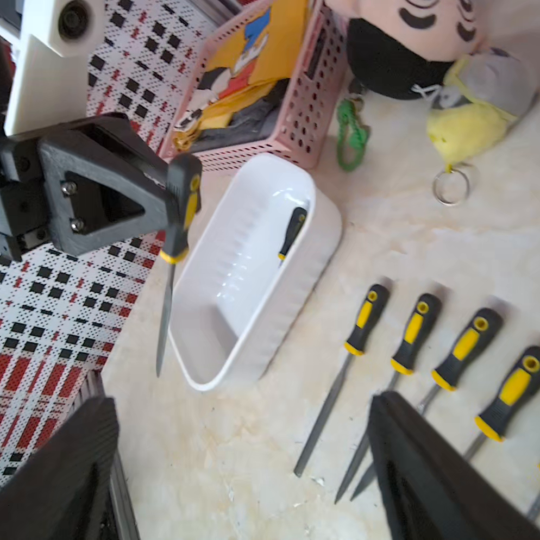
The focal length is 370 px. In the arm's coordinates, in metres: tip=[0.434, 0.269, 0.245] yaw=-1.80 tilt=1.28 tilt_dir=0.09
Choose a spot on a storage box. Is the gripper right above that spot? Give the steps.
Storage box: at (315, 83)
Going straight down, the gripper lands at: (522, 488)
Gap right in the picture ≈ -0.043 m
Gap up in the picture ≈ 0.378 m
Picture right, in the arm's axes = (cos(yaw), sin(yaw)) = (cos(-1.80), sin(-1.80)) = (-0.227, -0.974)
Picture up, in the arm's axes = (-sin(yaw), cos(yaw)) = (0.974, -0.227)
Move = gap right × picture right + gap up × picture up = -0.043 × (-0.227, -0.974) + 0.378 × (0.974, -0.227) = (0.378, -0.044) m
Goal = tip + move = (0.434, 0.269) + (0.378, -0.044) = (0.812, 0.225) m
Length of the move = √(0.378² + (-0.044)²) = 0.381 m
Lined up (within 0.02 m)? 0.381 ≥ 0.02, so no
